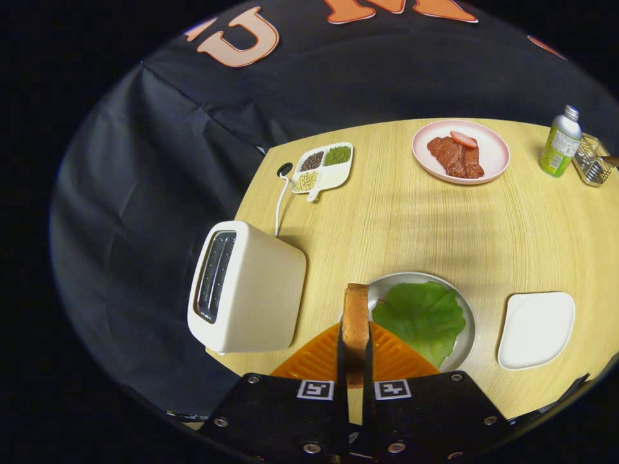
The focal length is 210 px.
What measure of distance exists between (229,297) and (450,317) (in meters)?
0.296

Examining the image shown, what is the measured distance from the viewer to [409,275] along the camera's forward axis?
0.273 meters

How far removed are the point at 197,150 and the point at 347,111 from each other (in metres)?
0.672

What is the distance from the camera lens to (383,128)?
50.8cm

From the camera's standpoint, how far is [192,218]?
2.916 ft

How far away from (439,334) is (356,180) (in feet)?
1.263

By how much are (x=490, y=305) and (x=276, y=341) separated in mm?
343

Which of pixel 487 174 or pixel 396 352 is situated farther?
pixel 487 174

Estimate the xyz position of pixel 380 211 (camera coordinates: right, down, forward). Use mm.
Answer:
(131, -46, 381)

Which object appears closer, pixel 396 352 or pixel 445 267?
pixel 396 352

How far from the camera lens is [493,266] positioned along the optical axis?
0.222 meters

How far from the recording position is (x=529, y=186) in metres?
0.223

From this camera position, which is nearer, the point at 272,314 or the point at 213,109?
the point at 272,314

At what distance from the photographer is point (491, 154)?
0.952ft

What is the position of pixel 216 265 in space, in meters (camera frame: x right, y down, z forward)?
(-0.143, 0.055, 0.295)

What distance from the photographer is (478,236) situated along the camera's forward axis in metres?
0.256

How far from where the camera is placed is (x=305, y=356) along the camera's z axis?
0.096 m
